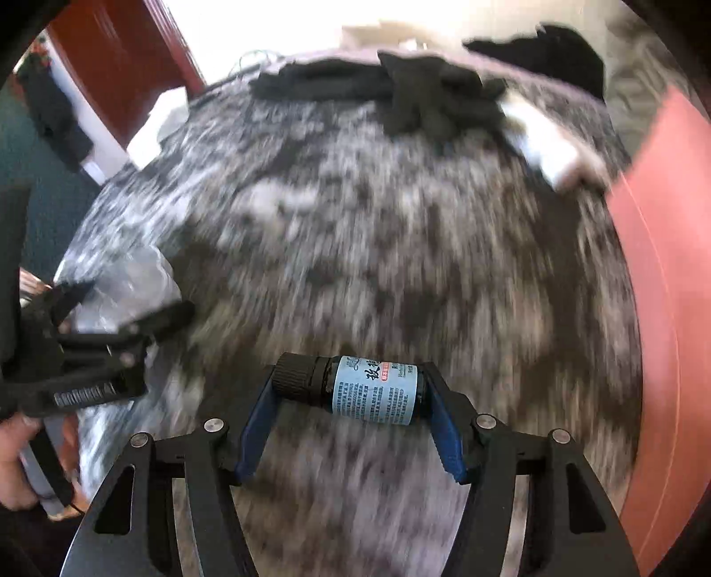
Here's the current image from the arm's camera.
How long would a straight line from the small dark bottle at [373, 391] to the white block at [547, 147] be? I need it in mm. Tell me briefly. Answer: About 198 mm, straight-line.
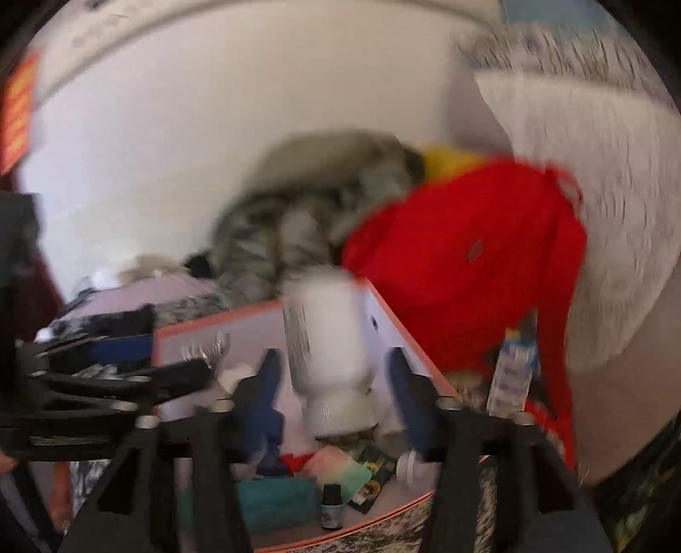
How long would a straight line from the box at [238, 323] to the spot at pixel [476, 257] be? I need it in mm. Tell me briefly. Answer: About 394 mm, straight-line.
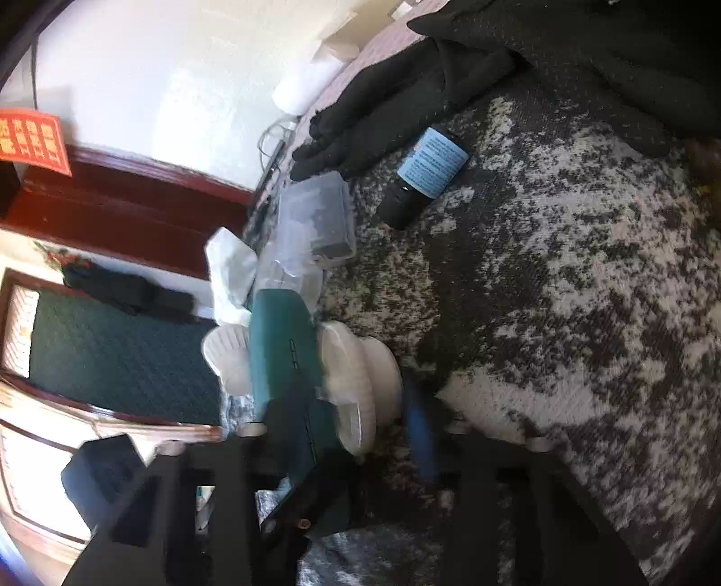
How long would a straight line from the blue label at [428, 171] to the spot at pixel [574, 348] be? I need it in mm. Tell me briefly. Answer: About 94 mm, straight-line.
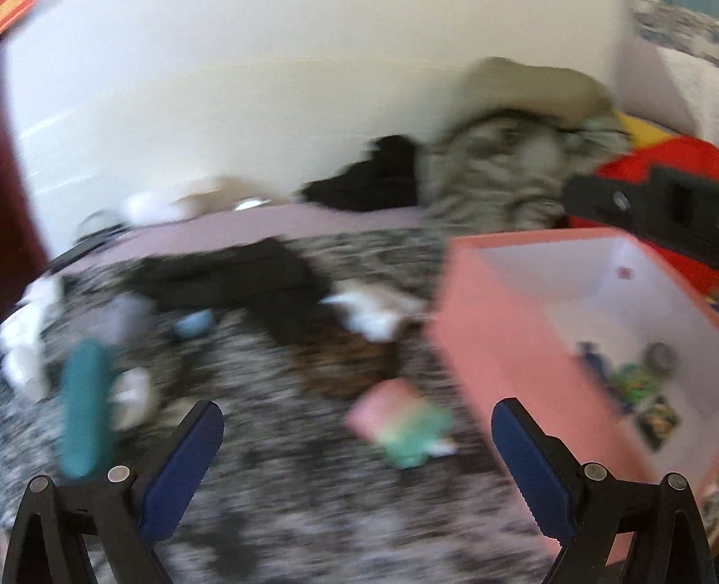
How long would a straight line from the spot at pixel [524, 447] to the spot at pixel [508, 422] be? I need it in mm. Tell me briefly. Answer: About 15 mm, straight-line.
